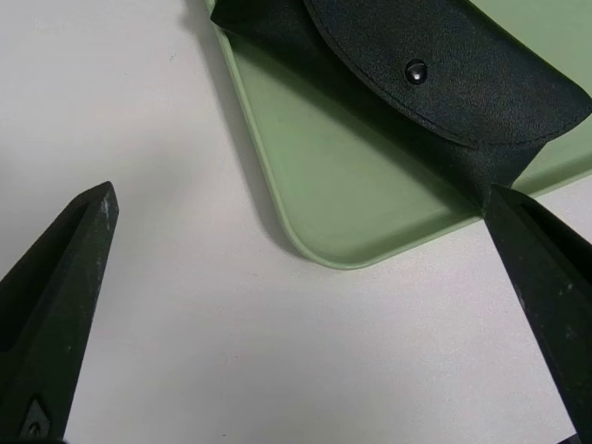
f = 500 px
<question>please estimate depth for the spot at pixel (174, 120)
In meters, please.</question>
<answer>About 0.220 m.</answer>
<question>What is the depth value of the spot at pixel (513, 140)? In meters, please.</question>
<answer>About 0.222 m.</answer>
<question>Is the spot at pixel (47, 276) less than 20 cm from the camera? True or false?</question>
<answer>True.</answer>
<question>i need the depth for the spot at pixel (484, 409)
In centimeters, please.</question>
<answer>About 27.2 cm.</answer>
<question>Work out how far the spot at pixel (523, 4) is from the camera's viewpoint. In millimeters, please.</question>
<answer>About 266 mm.</answer>
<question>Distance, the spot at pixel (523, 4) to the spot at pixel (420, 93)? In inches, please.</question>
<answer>About 4.3 in.</answer>
